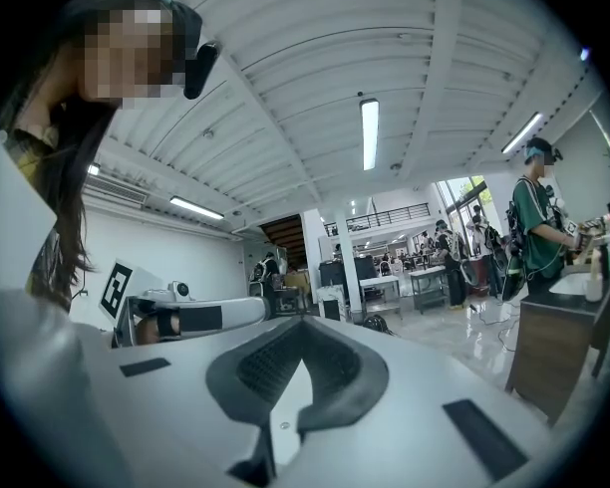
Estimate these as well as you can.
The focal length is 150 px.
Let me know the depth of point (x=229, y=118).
1.25 metres.
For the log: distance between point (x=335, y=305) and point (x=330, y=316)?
0.23 metres.
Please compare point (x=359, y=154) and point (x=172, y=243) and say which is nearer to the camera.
Point (x=359, y=154).
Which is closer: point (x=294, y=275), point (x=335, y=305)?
Point (x=335, y=305).
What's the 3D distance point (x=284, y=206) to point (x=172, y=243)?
2.78 metres.
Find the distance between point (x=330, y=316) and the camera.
2.50 metres.
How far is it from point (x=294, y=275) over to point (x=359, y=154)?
2.66 metres.
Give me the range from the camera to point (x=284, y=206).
3.45 metres.
